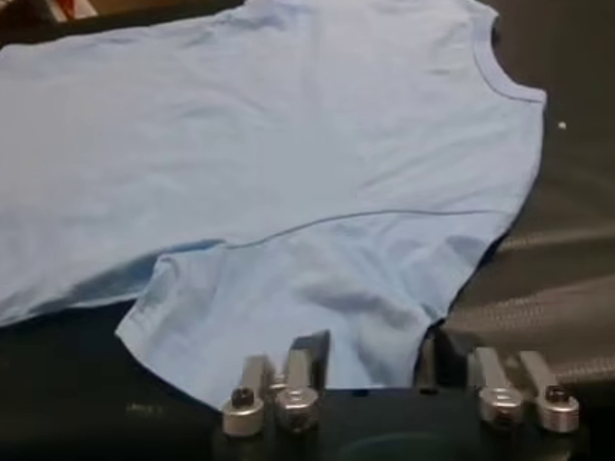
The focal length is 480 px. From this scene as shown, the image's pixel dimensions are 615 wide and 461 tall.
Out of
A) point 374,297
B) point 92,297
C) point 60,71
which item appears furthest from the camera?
point 60,71

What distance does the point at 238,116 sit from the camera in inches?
15.25

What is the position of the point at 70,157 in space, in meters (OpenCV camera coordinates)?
(-0.187, -0.058, 0.402)

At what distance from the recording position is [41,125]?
1.475 feet

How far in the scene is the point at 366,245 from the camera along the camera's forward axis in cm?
26.7

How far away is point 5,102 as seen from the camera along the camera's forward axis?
499 mm

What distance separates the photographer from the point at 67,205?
14.17 inches

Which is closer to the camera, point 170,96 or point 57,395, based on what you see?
point 57,395

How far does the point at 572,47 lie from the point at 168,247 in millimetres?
339

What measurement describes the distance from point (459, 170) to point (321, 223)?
93mm

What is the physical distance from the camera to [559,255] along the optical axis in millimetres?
238

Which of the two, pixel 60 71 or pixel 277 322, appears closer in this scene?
pixel 277 322

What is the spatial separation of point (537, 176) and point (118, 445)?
10.59 inches

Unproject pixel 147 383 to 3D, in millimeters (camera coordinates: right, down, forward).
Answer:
(-80, 78, 251)

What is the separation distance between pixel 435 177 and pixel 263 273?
0.393 ft

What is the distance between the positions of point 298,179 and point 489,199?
0.409 feet

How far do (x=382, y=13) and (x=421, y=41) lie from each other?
71 millimetres

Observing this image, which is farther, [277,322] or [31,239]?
[31,239]

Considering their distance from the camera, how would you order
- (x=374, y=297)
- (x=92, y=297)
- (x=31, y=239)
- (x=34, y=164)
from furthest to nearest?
(x=34, y=164), (x=31, y=239), (x=92, y=297), (x=374, y=297)

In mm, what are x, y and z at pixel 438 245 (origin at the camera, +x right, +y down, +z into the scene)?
(72, 8, 256)

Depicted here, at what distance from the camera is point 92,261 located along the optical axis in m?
0.31

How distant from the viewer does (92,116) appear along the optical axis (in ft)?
1.44

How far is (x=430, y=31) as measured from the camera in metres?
0.41
